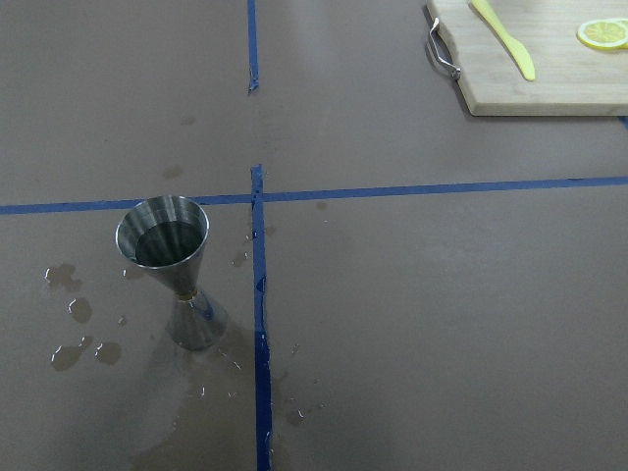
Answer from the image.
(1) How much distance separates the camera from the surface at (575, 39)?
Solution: 554 mm
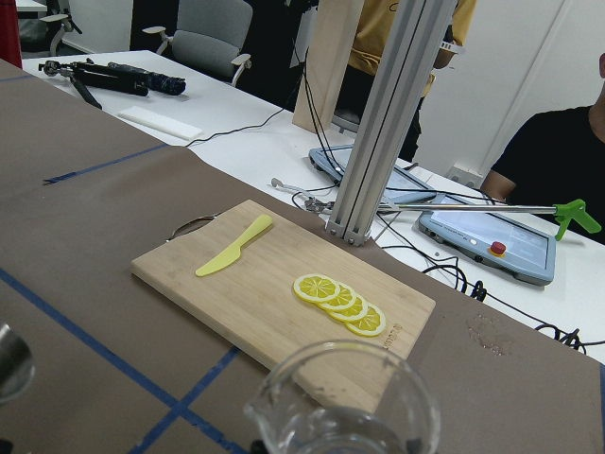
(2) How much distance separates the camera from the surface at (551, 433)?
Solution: 484 mm
